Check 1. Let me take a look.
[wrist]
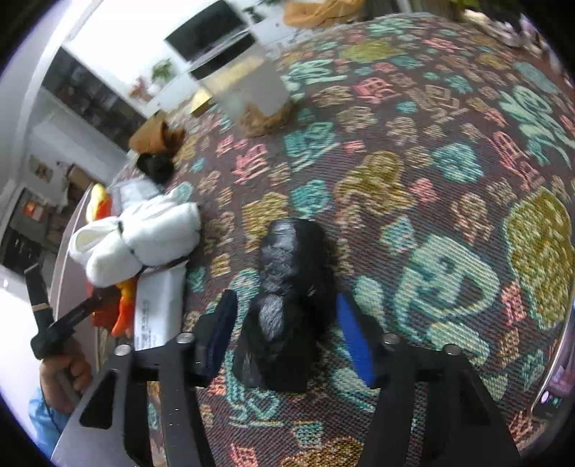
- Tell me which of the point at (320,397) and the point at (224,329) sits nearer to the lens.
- the point at (224,329)
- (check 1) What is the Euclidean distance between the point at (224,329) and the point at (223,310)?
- 0.011 meters
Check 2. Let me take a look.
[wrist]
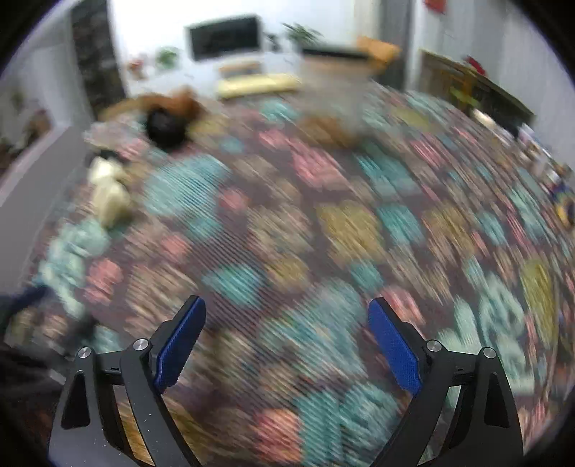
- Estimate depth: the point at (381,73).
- 1.748 meters
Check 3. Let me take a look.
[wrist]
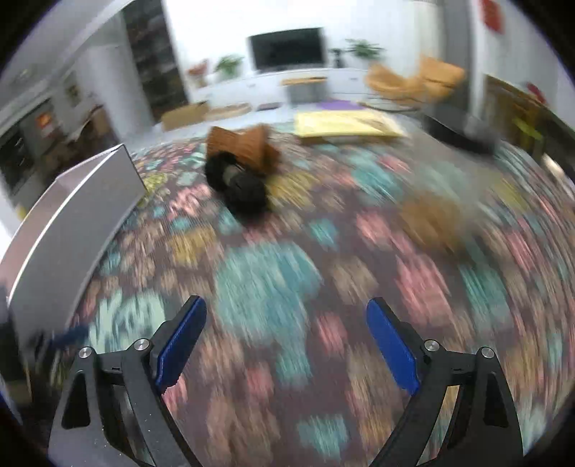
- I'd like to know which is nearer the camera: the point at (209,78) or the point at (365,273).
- the point at (365,273)
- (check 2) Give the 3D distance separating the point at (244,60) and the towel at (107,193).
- 2.796 meters
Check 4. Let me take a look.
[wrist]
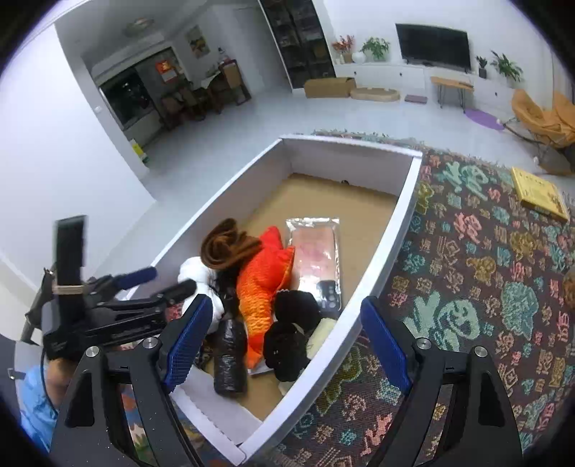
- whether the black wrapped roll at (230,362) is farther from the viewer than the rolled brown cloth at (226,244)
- no
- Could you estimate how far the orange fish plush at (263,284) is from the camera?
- 0.317 meters
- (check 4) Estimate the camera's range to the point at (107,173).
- 1.529 meters
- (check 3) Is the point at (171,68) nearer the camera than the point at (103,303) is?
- no
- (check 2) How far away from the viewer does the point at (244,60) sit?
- 2.019 meters
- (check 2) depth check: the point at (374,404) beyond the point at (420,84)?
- no
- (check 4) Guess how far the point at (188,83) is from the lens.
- 3.514 meters
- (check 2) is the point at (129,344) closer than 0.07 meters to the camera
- no
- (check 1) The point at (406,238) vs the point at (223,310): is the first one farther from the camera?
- yes
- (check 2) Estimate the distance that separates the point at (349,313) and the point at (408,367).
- 0.066 meters
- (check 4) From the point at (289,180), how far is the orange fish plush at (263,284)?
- 0.269 meters
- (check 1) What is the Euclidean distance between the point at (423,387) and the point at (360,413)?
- 0.047 meters
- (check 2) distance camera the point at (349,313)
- 0.127 meters
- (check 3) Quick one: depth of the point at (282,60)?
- 2.084 meters
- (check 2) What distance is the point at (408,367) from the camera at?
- 0.062 meters
